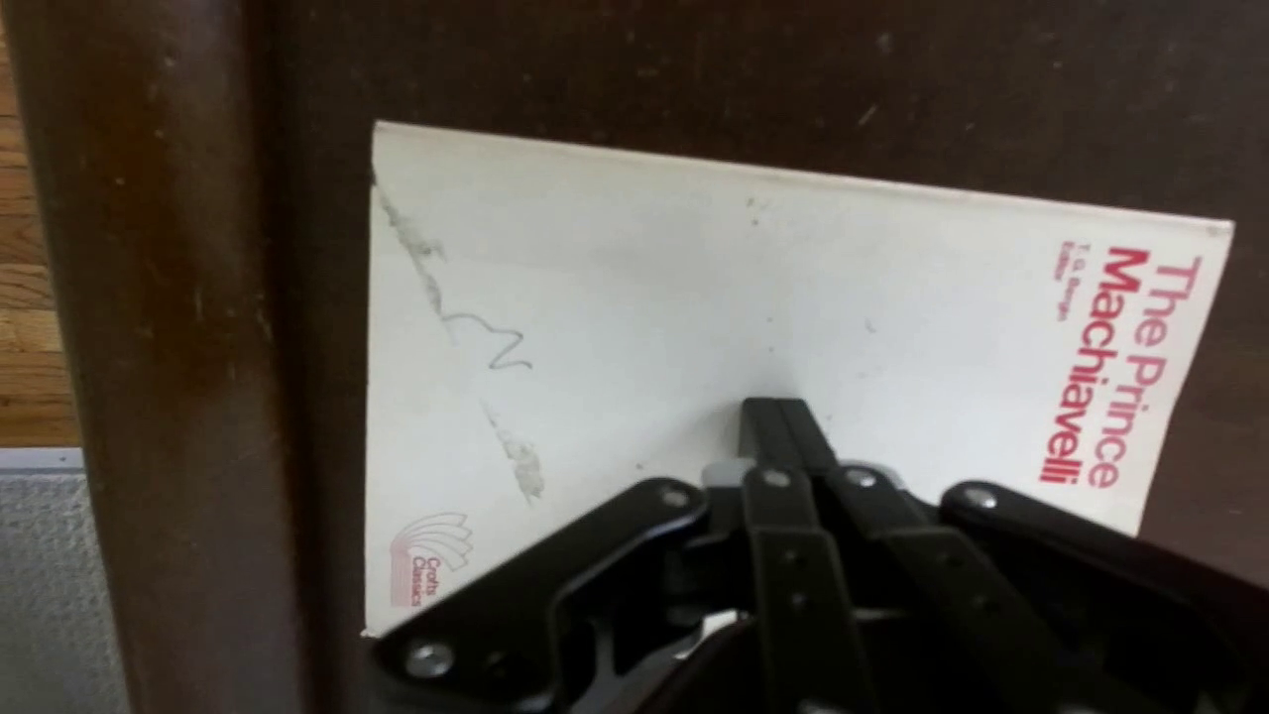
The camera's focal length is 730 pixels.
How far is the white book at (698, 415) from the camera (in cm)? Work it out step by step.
Physical span ≈ 19.5 cm
Endpoints: (369, 377), (1154, 468)
Apparent span = √((1154 - 369)² + (468 - 377)²) = 790 px
Distance = focal length × physical span / apparent span = 730 × 19.5 / 790 = 18.0 cm
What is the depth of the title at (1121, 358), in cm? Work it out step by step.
Physical span ≈ 5.5 cm
Endpoints: (1080, 482), (1152, 266)
Apparent span = √((1152 - 1080)² + (482 - 266)²) = 228 px
Distance = focal length × physical span / apparent span = 730 × 5.5 / 228 = 17.6 cm
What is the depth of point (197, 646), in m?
0.164
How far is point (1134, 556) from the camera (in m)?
0.105
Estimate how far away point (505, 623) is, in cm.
9.1
